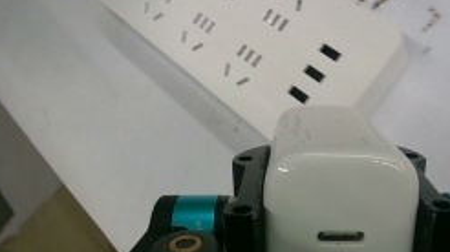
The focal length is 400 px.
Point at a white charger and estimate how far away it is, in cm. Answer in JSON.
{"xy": [341, 178], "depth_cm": 7.8}
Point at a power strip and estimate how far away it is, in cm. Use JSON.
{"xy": [277, 42], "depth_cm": 22.5}
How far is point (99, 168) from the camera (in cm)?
29.6
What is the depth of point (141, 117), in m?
0.289
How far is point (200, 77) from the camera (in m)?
0.241
